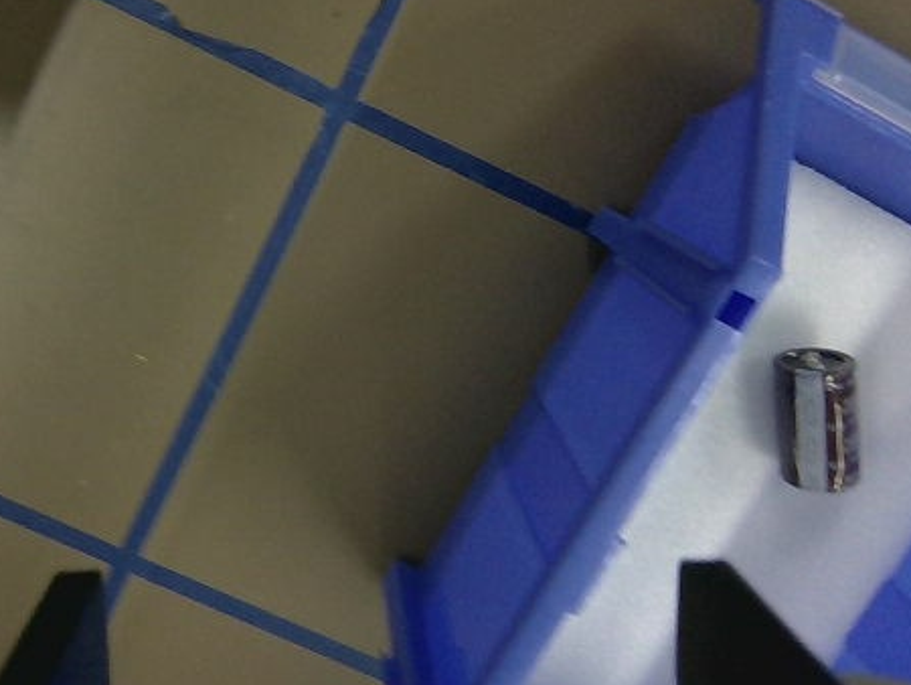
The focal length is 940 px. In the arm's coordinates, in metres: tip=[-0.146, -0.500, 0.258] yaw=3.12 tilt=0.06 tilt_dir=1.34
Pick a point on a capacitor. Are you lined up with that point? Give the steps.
Capacitor: at (816, 377)
Spot straight below the gripper: (349, 279)
Error right in the image ~ 0.200 m
Error up in the image ~ -0.041 m
Image right, in the arm's axes = (cos(yaw), sin(yaw)) = (cos(3.12), sin(3.12)) = (-1.000, 0.022)
Image up, in the arm's axes = (-sin(yaw), cos(yaw)) = (-0.022, -1.000)
Move = error right * image right + error up * image up = 0.200 * (-1.000, 0.022) + (-0.041) * (-0.022, -1.000) = (-0.199, 0.045) m
Goal = tip + move = (-0.146, -0.500) + (-0.199, 0.045) = (-0.345, -0.455) m
Distance to move = sqrt((-0.199)**2 + 0.045**2) = 0.204 m
Lined up (within 0.02 m)? 0.204 >= 0.02, so no
